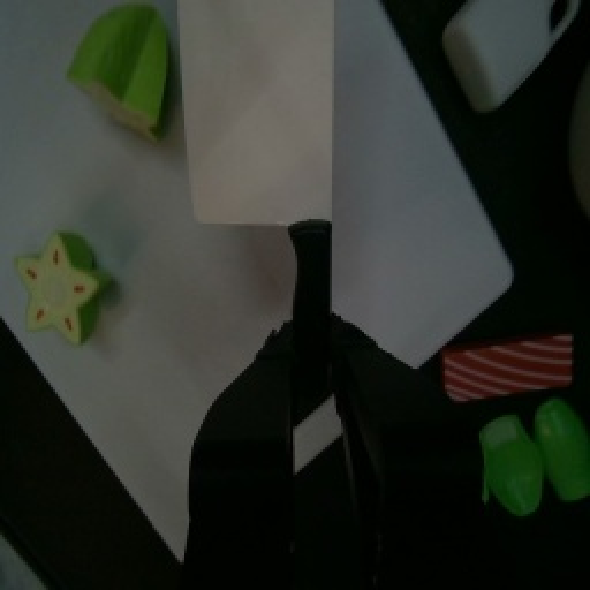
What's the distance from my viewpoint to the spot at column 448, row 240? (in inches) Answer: around 8 in
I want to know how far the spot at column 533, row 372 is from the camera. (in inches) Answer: around 9 in
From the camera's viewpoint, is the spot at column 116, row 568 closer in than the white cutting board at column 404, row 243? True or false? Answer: false
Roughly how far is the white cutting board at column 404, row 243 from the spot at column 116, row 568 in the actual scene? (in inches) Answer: around 10 in
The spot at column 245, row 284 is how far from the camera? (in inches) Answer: around 9 in
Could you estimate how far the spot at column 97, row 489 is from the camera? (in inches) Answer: around 10 in
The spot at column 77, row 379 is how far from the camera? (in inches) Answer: around 9 in
